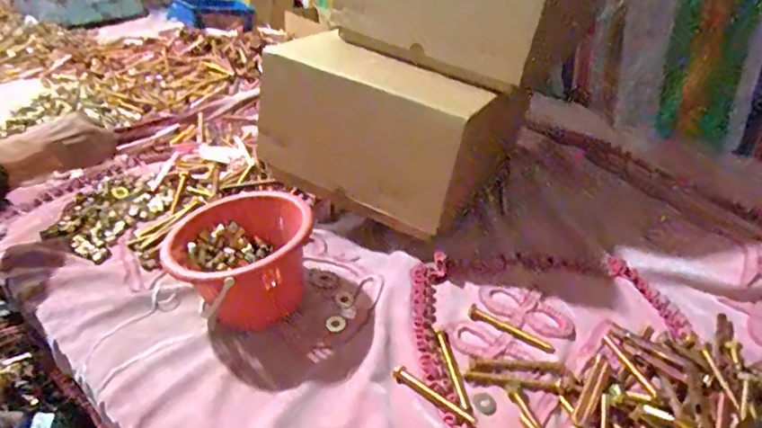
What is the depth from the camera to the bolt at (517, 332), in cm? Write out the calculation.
Edges: (468, 309), (553, 353)
True span across the line of sight ≈ 11.3 cm
Apparent span = √((553 − 468)² + (353 − 309)²) = 96 px
Focal length ≈ 540 px
Distance from the camera = focal length × true span ÷ apparent span = 540 × 11.3 ÷ 96 = 63.6 cm
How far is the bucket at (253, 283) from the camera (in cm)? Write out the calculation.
Edges: (160, 260), (302, 260)
True span across the line of sight ≈ 17.7 cm
Apparent span = 302 − 160 = 142 px
Distance from the camera = focal length × true span ÷ apparent span = 540 × 17.7 ÷ 142 = 67.3 cm
